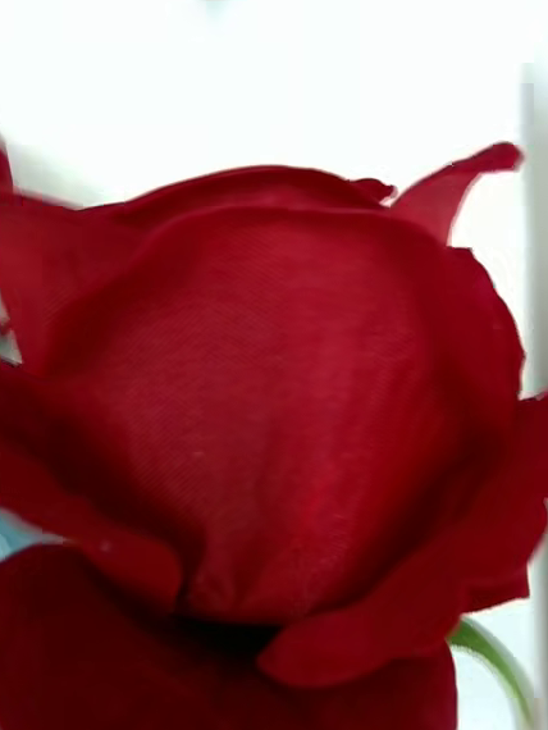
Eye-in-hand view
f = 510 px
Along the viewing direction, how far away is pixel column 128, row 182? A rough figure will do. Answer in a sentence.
Relative to the camera, pixel column 128, row 182 sits at a depth of 18 cm.
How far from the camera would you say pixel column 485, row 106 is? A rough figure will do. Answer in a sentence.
Relative to the camera, pixel column 485, row 106 sits at a depth of 18 cm.
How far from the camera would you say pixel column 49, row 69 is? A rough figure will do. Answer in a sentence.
In camera coordinates, pixel column 49, row 69 has a depth of 18 cm.
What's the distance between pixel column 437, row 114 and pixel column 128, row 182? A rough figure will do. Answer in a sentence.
Taking depth into account, pixel column 437, row 114 and pixel column 128, row 182 are 11 cm apart.
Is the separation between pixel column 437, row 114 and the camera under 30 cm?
Yep
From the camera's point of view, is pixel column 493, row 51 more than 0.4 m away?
Nope
